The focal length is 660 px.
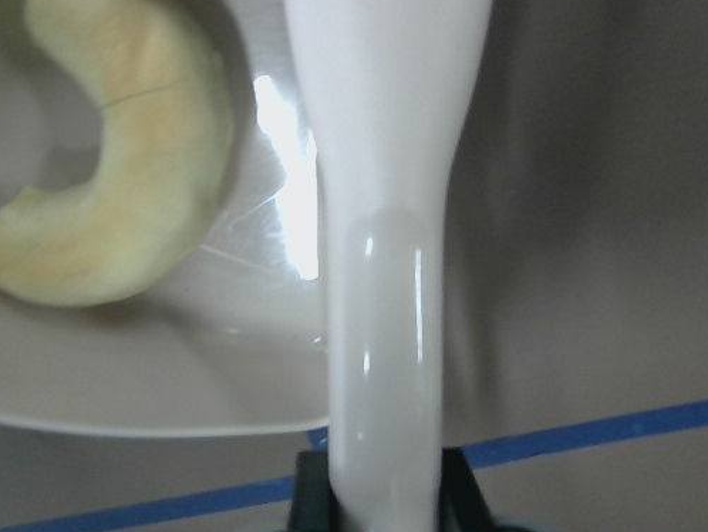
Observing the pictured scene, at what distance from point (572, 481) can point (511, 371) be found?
0.050 metres

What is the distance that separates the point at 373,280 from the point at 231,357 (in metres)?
0.106

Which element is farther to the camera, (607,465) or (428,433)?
(607,465)

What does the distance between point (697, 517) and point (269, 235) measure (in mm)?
180

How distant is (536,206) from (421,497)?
0.324ft

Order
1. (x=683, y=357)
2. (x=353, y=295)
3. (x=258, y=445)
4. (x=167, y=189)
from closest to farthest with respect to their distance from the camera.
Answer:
1. (x=353, y=295)
2. (x=167, y=189)
3. (x=683, y=357)
4. (x=258, y=445)

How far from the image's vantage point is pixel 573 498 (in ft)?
0.781

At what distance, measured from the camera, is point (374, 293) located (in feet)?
0.423

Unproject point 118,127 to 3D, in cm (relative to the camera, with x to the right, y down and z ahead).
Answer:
(-6.8, -4.0, 18.8)

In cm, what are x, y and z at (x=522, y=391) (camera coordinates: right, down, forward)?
(5.6, 4.2, 22.3)

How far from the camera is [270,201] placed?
8.03 inches

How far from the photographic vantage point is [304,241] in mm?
208

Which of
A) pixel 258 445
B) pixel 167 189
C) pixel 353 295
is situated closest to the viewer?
pixel 353 295

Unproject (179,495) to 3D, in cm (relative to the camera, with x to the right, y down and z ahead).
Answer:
(-6.6, 8.7, 25.0)

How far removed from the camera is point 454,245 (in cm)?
20.6

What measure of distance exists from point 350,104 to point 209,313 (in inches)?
4.62

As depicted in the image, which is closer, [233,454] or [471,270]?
[471,270]

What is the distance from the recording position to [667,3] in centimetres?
17.5

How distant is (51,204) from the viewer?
0.202 metres

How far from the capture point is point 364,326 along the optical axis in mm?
130

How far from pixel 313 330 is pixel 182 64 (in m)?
0.093

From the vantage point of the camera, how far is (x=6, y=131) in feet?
0.653

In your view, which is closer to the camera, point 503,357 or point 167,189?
point 167,189
